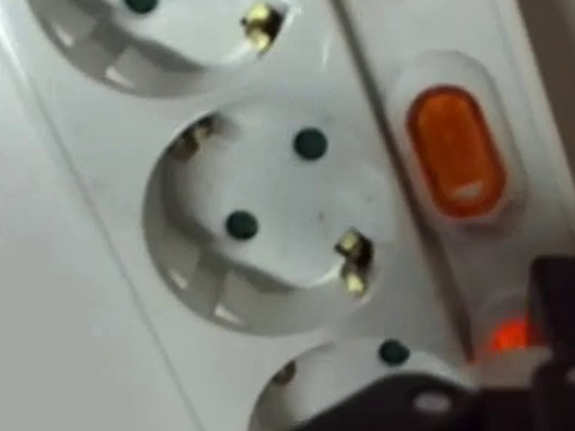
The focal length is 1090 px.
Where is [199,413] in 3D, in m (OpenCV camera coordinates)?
(-0.015, 0.034, 0.186)

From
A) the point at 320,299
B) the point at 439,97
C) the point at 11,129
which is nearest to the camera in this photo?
the point at 439,97

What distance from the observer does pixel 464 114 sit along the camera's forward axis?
0.167 metres

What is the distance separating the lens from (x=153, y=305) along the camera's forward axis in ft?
0.588

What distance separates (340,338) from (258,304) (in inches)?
0.60

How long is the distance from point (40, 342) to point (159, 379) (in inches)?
0.98

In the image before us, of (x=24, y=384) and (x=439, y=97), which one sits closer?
(x=439, y=97)

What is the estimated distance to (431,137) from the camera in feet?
0.554

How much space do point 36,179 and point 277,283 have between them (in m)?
0.054

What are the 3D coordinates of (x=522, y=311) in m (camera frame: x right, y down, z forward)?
(0.040, 0.016, 0.181)

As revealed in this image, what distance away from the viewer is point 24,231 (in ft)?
0.713

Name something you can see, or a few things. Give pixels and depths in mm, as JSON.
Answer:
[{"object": "small switch", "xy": [509, 333], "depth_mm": 182}]

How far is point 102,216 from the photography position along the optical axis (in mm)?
175

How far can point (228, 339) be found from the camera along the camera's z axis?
0.180 metres

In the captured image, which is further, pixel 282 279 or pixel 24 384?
pixel 24 384

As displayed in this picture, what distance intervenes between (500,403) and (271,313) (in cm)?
6.3

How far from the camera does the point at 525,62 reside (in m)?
0.166

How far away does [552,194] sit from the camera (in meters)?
0.173
